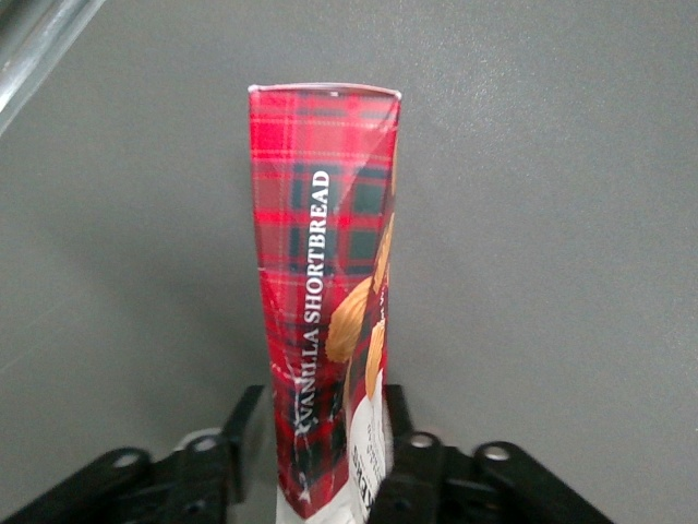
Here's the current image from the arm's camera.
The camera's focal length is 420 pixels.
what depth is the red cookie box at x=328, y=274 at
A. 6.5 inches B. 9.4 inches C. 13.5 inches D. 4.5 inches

D

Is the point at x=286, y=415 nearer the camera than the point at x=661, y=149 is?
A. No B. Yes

B

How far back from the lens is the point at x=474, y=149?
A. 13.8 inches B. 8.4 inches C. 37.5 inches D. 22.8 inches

B

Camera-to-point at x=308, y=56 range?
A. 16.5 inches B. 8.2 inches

B

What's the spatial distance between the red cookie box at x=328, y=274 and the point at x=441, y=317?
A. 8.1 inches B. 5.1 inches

B

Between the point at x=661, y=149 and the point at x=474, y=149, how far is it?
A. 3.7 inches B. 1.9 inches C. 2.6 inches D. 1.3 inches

A

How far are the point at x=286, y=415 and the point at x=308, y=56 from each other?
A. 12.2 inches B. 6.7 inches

B

